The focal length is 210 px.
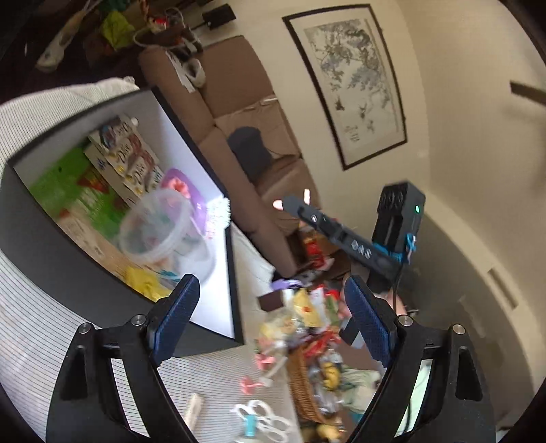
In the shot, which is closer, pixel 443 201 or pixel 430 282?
pixel 443 201

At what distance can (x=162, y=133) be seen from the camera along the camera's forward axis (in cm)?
32.8

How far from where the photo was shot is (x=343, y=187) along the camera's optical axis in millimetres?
2316

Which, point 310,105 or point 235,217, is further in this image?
point 310,105

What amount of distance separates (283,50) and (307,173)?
1137mm

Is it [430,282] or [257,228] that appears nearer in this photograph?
[257,228]

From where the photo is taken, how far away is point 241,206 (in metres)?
1.196

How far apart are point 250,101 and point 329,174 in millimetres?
1201

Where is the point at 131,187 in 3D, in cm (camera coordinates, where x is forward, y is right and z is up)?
(25.0, -19.9, 4.5)

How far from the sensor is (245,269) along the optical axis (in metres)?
0.664

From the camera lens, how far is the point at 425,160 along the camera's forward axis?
7.518ft

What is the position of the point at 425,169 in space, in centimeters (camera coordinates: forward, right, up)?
(239.1, 223.5, 71.7)

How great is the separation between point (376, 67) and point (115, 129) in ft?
7.396

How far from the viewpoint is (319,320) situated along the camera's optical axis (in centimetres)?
60.9

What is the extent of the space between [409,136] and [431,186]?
1053mm

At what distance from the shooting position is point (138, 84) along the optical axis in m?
0.705

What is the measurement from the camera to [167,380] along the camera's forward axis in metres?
0.184
